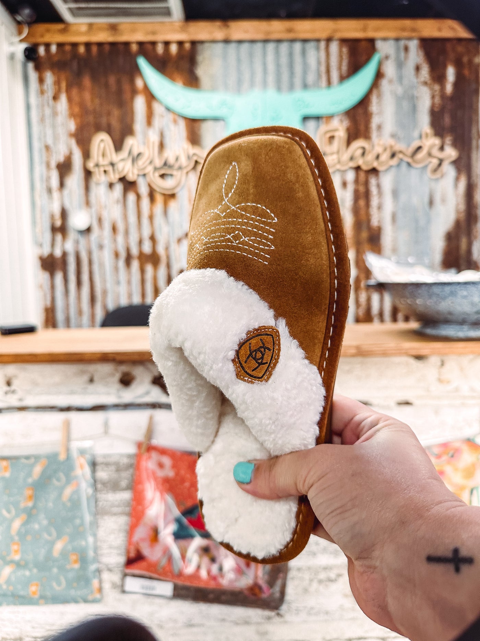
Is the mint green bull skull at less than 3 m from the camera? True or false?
True.

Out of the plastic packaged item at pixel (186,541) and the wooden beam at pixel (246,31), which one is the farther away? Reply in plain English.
When the plastic packaged item at pixel (186,541) and the wooden beam at pixel (246,31) are compared by camera distance, the farther is the wooden beam.

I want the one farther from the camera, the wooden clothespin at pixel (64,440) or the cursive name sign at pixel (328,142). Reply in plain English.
Between the wooden clothespin at pixel (64,440) and the cursive name sign at pixel (328,142), the more distant from the lens is the cursive name sign.

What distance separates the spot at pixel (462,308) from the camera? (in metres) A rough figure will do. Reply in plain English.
The spot at pixel (462,308) sits 0.8 m from the camera.

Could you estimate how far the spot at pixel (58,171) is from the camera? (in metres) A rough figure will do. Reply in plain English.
The camera depth at the spot at pixel (58,171) is 2.0 m.

